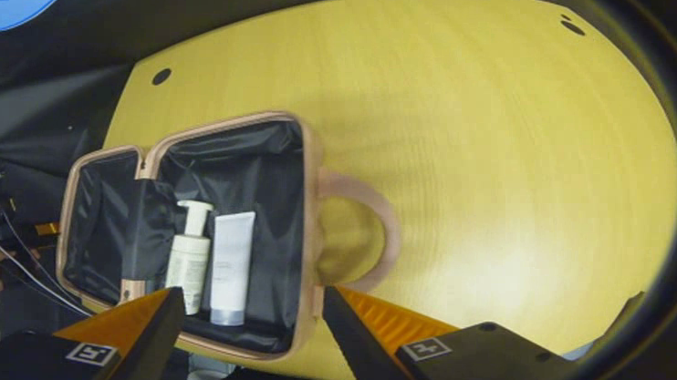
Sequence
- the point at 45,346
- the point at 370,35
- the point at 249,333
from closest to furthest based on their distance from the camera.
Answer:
the point at 45,346 < the point at 249,333 < the point at 370,35

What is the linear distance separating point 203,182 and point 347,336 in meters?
0.305

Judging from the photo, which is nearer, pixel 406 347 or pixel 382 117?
pixel 406 347

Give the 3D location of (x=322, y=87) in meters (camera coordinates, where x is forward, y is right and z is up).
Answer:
(0.352, -0.012, 0.157)

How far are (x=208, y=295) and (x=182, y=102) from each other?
355mm

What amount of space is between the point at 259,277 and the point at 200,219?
111 millimetres

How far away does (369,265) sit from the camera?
0.932 feet

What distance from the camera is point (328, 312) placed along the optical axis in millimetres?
137

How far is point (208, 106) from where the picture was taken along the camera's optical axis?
0.379m

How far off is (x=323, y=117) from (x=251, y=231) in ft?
0.598

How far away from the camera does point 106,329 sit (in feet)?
0.212

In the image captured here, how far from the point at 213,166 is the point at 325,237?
17.9 cm

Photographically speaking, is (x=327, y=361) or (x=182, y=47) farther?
(x=182, y=47)

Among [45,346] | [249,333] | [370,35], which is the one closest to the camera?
[45,346]

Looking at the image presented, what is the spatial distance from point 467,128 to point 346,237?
0.217 m

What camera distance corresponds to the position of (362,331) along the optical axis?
0.100m

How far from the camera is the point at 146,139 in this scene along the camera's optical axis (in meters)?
0.383

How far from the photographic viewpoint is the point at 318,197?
0.859ft

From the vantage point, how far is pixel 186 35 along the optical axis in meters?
0.434

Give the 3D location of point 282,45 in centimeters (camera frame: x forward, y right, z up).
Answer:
(38.8, -6.8, 27.1)

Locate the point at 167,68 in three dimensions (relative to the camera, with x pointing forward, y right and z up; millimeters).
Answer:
(431, -320, 295)

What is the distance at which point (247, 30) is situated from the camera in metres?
0.414

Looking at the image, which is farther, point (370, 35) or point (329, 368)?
point (370, 35)
